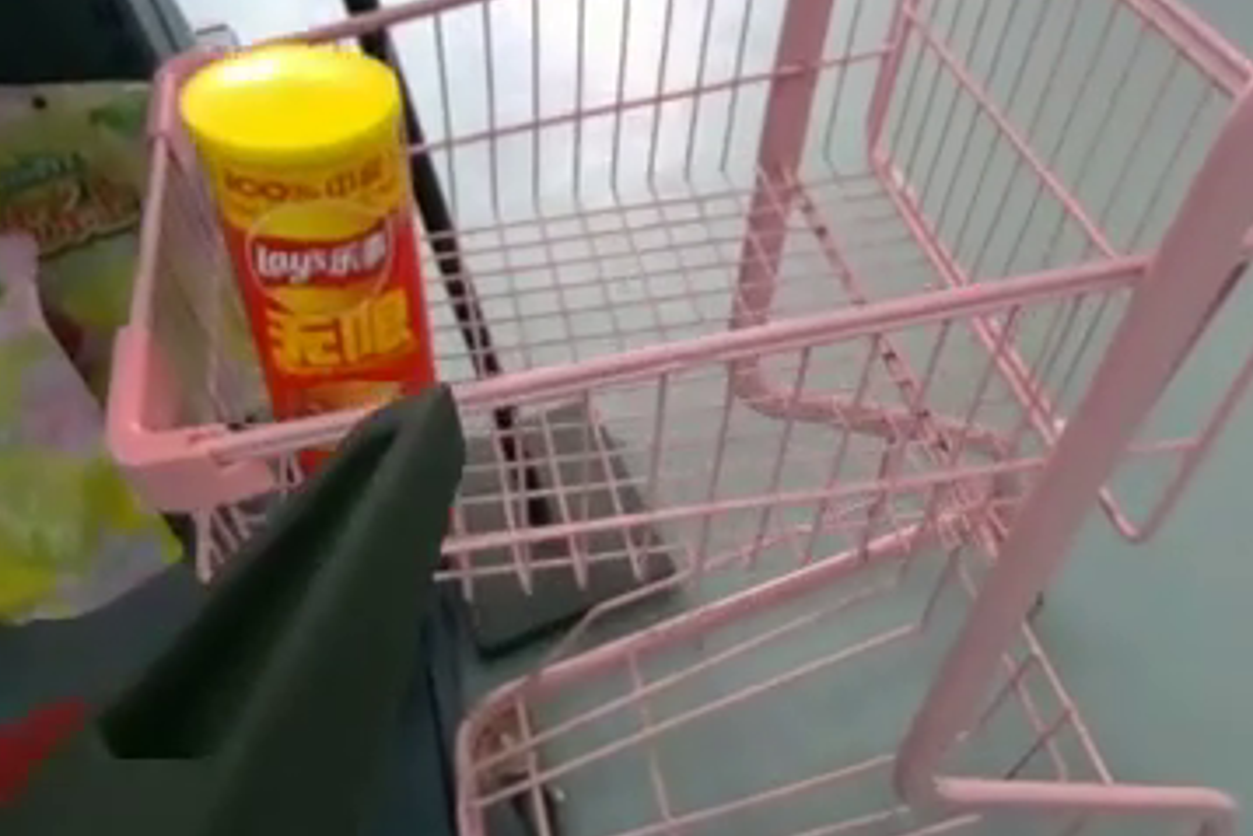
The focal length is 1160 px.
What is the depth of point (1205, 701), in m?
1.185
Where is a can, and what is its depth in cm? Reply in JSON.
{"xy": [320, 232], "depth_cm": 40.3}
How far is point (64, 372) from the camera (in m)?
0.554
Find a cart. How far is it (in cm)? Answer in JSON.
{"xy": [1230, 222], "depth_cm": 40.7}
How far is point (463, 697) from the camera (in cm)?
111.9
